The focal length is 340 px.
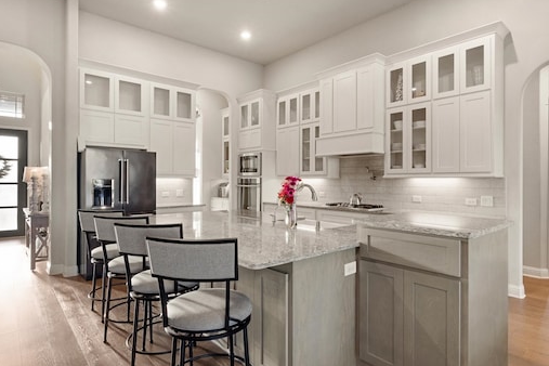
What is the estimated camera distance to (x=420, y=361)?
6.18 ft

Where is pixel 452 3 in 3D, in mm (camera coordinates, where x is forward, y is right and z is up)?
(3997, 2121, 2136)

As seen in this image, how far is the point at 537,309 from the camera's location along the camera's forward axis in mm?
3266

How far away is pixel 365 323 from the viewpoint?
7.03 ft

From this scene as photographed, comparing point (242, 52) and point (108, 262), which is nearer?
point (108, 262)

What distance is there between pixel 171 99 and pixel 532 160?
5.41 metres

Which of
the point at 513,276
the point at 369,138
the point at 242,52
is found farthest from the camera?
the point at 242,52

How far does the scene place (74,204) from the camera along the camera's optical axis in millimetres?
4701

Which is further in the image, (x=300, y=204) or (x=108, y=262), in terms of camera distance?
(x=300, y=204)

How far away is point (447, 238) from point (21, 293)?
4.36 meters

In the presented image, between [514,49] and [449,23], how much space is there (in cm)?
86

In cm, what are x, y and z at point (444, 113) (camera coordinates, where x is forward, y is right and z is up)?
(375, 190, 78)

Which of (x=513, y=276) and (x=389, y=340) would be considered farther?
(x=513, y=276)

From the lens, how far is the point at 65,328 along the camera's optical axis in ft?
9.77

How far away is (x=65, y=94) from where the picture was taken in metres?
4.65

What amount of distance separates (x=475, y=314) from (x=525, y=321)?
178cm

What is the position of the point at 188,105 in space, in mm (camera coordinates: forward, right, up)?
(5915, -1448, 1320)

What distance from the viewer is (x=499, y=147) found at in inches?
138

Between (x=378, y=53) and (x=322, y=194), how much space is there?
2.34m

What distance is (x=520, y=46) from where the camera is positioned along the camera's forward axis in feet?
11.3

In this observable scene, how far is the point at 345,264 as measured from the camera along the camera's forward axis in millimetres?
2102

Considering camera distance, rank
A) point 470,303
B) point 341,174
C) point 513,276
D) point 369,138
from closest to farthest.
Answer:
point 470,303 < point 513,276 < point 369,138 < point 341,174

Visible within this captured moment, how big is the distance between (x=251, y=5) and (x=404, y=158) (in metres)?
2.88
